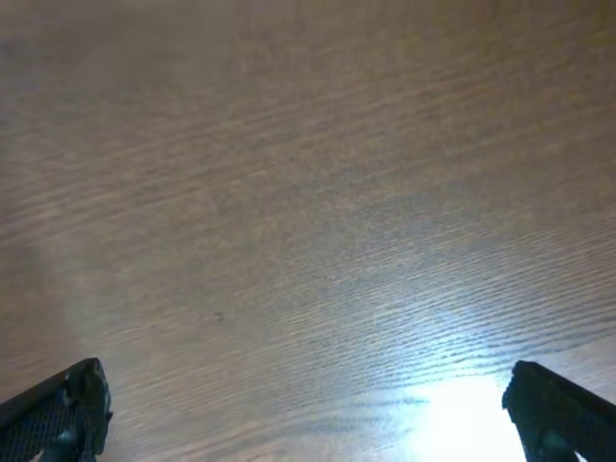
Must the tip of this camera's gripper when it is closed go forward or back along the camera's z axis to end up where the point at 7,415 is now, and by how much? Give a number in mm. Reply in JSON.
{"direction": "back", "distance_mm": 29}

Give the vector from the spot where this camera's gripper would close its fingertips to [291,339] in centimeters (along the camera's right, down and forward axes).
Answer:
(-0.9, 3.1, 15.9)

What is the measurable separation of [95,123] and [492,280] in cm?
25.4

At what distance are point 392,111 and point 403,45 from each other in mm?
38

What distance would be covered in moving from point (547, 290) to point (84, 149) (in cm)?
29.5

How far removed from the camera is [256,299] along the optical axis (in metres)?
0.248

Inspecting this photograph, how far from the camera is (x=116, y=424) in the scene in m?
0.246

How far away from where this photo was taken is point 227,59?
0.762 feet

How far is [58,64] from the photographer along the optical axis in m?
0.222

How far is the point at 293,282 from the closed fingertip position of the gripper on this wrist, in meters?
0.155

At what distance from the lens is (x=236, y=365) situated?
0.251 m

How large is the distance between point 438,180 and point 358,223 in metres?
0.056

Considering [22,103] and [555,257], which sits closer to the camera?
[22,103]

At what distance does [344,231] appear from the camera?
25.0 cm

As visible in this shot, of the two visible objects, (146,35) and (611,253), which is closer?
(146,35)

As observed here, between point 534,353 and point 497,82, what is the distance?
176 millimetres

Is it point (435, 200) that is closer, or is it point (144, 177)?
point (144, 177)

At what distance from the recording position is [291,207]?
0.245 m

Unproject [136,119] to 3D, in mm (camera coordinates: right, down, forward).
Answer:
(-95, -62, 230)

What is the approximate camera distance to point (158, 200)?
236 mm

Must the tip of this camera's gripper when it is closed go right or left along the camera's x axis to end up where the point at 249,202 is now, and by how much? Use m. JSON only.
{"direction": "left", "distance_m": 0.033}

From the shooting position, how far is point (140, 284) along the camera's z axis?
0.786 feet

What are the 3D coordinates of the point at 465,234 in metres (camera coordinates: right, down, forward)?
(0.098, 0.002, 0.259)

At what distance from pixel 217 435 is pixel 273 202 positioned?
0.147 meters

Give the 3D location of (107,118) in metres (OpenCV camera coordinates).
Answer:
(-0.111, -0.062, 0.228)
